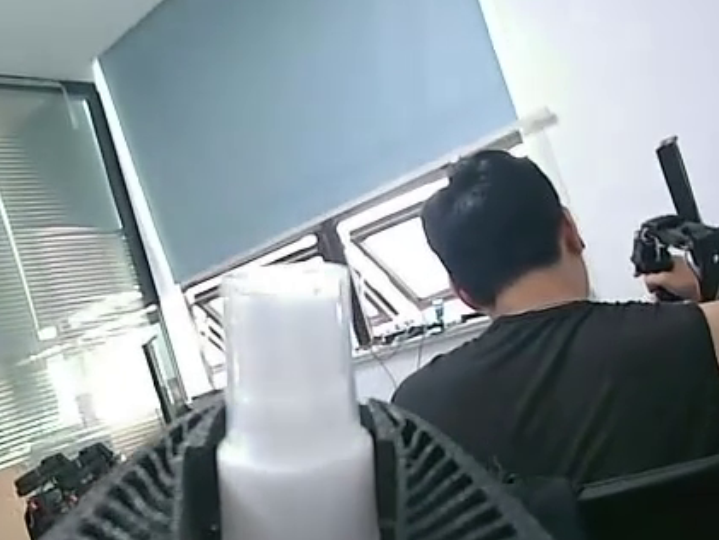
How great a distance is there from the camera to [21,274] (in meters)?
3.237

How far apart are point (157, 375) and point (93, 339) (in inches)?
12.52

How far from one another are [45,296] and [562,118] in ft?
7.348

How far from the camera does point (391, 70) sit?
2.568 meters

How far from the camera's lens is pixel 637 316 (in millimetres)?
779

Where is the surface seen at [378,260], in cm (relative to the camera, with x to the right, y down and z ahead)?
(6.7, -3.4, 278.2)

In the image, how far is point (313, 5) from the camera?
106.67 inches

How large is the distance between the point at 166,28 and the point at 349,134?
1002mm

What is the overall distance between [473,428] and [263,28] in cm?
236.8

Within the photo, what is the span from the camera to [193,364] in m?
3.337

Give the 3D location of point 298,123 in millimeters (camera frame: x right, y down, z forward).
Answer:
(-225, -533, 2837)

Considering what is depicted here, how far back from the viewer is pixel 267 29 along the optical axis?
284.5 cm

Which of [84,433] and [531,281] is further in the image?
[84,433]

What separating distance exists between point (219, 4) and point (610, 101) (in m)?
1.554

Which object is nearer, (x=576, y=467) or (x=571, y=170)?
(x=576, y=467)

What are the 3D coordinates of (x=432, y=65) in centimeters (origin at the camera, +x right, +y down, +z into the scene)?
(23.2, -64.7, 248.2)

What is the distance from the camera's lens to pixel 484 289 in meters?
0.890

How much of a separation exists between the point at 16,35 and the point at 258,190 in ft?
3.853

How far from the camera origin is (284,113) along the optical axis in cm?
286.8

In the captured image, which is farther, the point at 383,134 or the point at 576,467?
the point at 383,134

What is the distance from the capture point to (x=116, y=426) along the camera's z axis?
3.283 metres

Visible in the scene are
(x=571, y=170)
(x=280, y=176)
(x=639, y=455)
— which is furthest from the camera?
(x=280, y=176)

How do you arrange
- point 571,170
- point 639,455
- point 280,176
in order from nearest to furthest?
point 639,455
point 571,170
point 280,176
